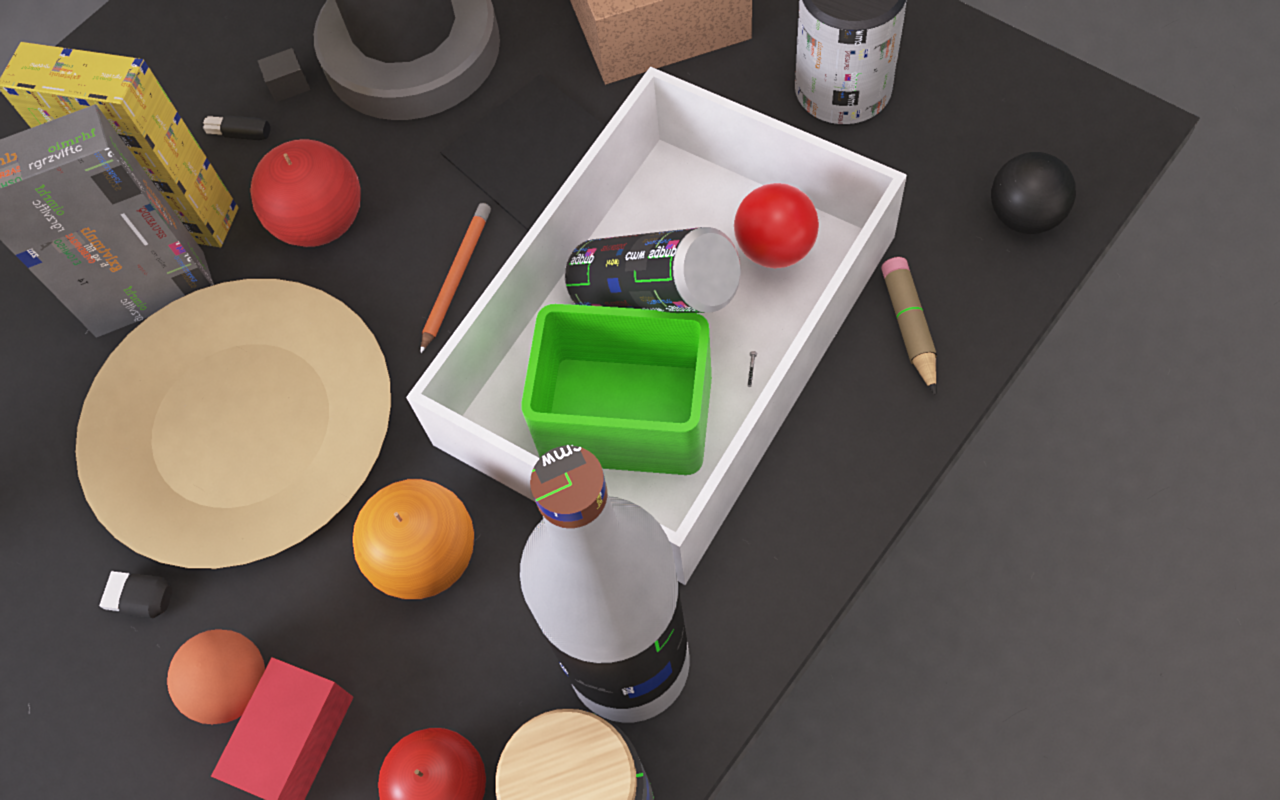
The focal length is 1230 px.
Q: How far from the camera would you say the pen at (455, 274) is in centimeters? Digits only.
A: 89.3
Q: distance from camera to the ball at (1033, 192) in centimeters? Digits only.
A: 83.6
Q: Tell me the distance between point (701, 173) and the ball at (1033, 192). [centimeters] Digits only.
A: 23.9
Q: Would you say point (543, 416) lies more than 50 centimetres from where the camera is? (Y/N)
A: Y.
